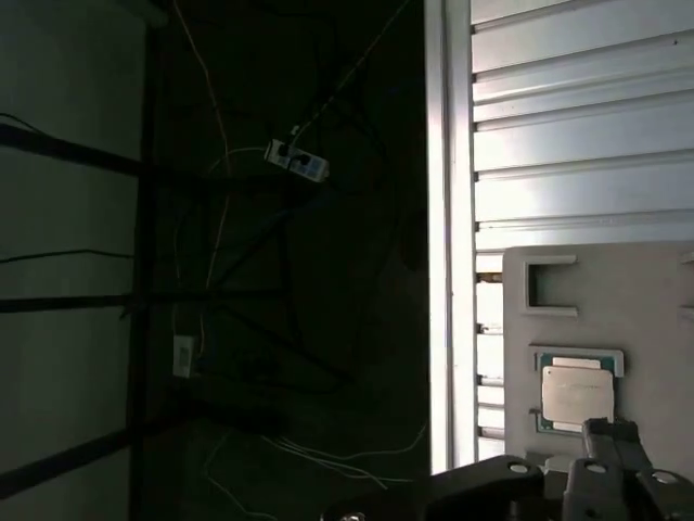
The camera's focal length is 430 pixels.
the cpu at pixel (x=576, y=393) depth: 10.3 inches
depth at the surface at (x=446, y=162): 12.0 inches
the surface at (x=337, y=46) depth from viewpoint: 45.6 inches
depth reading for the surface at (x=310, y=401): 45.5 inches
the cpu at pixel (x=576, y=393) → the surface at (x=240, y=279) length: 42.8 inches
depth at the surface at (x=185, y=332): 51.8 inches
